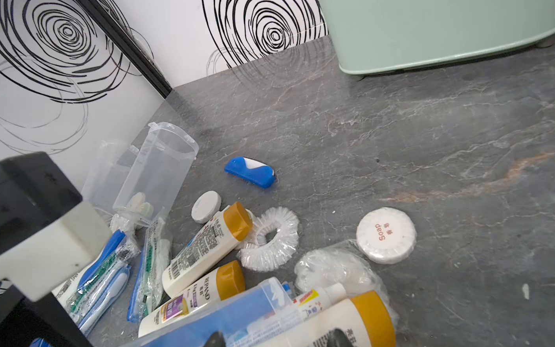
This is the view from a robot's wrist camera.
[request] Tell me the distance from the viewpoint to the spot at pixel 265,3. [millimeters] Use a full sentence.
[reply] Seen from the camera, the spot at pixel 265,3 lies at a depth of 551 mm.
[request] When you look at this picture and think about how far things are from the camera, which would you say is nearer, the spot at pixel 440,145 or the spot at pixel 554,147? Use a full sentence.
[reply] Of the spot at pixel 440,145 and the spot at pixel 554,147, nearest the camera position is the spot at pixel 554,147.
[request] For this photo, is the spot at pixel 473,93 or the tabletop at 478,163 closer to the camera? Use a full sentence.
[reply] Of the spot at pixel 473,93 and the tabletop at 478,163, the one in front from the camera's view is the tabletop at 478,163.
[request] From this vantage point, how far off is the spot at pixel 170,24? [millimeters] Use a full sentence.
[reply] In camera coordinates, the spot at pixel 170,24 has a depth of 688 mm.
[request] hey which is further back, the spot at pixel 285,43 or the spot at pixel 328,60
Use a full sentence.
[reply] From the camera's viewpoint, the farther of the spot at pixel 285,43 and the spot at pixel 328,60 is the spot at pixel 285,43.
